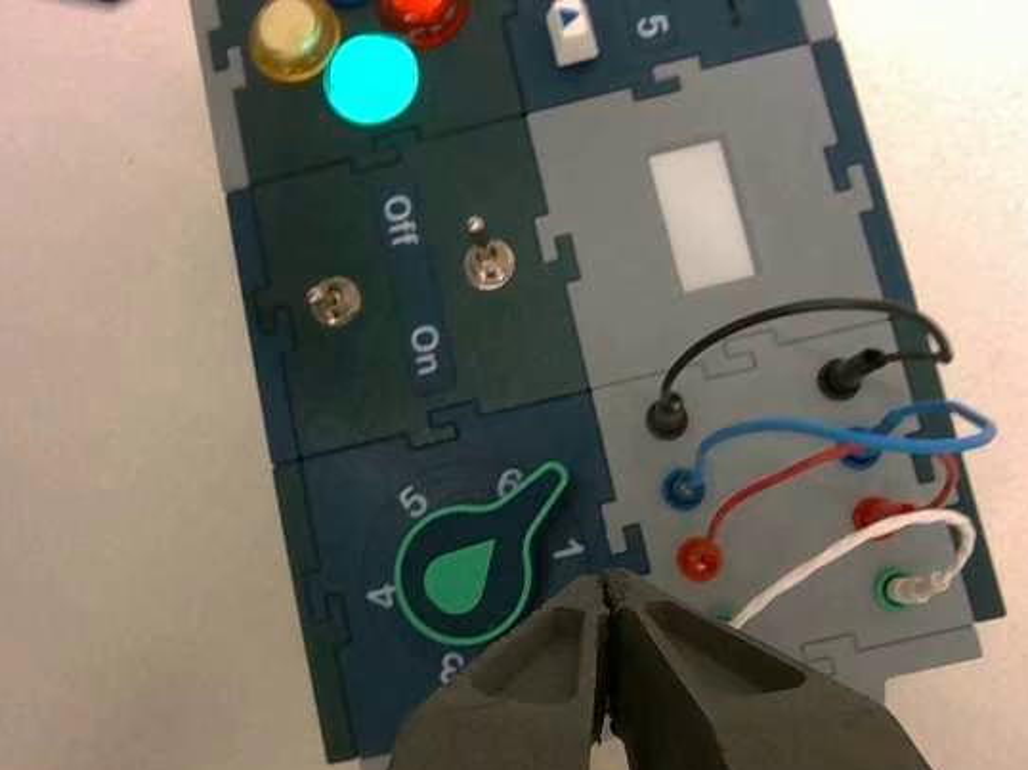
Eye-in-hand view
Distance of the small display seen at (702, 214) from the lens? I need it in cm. 27.0 cm
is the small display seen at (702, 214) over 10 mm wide Yes
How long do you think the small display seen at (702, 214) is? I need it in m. 0.048 m
